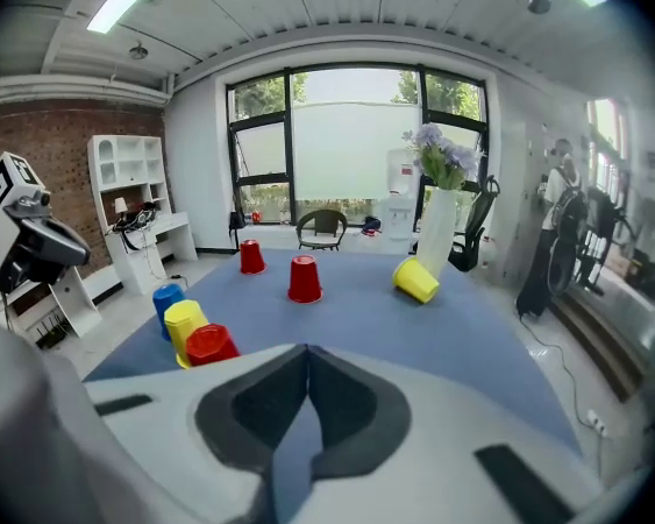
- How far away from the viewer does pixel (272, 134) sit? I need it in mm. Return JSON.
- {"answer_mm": 2012}
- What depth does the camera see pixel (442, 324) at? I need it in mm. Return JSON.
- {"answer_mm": 276}
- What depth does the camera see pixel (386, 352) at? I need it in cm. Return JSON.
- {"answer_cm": 23}
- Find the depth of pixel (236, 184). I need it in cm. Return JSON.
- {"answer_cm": 229}
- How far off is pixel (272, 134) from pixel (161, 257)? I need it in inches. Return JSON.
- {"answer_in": 98}
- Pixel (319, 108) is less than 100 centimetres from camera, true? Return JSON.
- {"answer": false}
